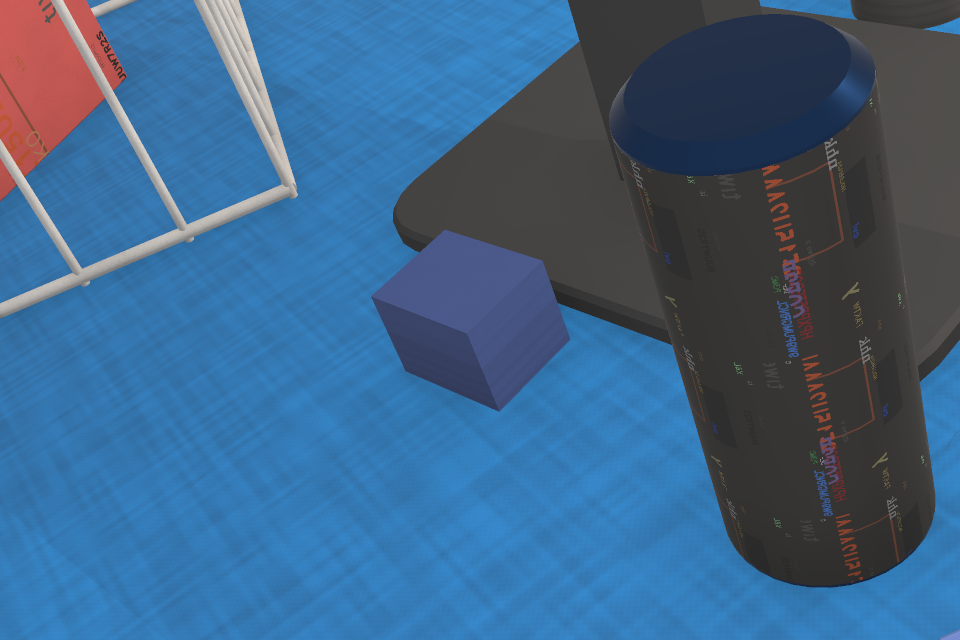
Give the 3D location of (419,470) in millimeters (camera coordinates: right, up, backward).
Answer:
(-18, -46, -406)

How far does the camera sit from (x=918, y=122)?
44.4cm

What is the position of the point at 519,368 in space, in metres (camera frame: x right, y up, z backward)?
(0.012, -0.015, -0.416)

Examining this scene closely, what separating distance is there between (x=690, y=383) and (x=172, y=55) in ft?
1.543

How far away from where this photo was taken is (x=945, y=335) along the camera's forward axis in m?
0.370

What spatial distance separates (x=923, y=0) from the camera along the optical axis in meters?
0.495

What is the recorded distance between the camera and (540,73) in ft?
1.855

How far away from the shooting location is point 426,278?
1.382 feet

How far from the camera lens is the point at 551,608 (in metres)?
0.351

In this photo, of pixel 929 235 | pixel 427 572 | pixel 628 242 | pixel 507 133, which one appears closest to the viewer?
pixel 427 572

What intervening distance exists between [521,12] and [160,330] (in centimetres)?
22.8

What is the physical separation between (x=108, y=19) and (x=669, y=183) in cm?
58.2

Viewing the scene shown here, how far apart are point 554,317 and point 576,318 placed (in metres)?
0.018

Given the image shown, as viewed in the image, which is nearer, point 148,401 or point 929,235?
point 929,235

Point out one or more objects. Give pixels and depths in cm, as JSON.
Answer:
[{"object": "can", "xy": [784, 289], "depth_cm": 26.6}]

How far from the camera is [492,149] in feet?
1.680

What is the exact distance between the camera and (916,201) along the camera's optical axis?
0.414 m

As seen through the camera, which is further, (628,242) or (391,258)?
(391,258)
